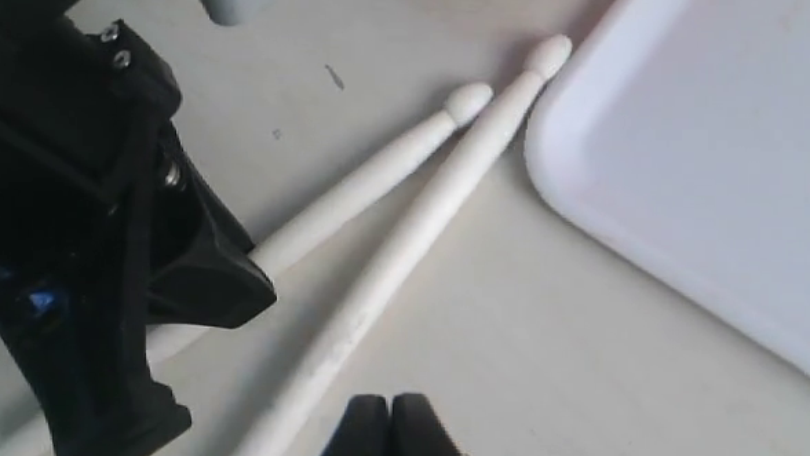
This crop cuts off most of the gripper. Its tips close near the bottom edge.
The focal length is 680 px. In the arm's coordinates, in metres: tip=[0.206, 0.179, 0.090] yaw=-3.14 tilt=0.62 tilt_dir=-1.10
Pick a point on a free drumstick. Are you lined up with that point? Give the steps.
Free drumstick: pixel (372, 299)
Where the gripper would land if it went straight down: (486, 417)
Gap right in the picture ≈ -0.041 m
Gap up in the picture ≈ 0.040 m
Picture right, in the arm's axes = (cos(yaw), sin(yaw)) = (cos(-3.14), sin(-3.14)) = (-1.000, -0.002)
Picture up, in the arm's axes = (-sin(yaw), cos(yaw)) = (0.002, -1.000)
Move = gap right · picture right + gap up · picture up = -0.041 · (-1.000, -0.002) + 0.040 · (0.002, -1.000) = (0.041, -0.040) m
New position = tip + move = (0.206, 0.179) + (0.041, -0.040) = (0.247, 0.139) m
Distance to move = √(0.041² + (-0.040)²) = 0.057 m
Lined up (within 0.02 m)? 0.057 ≥ 0.02, so no
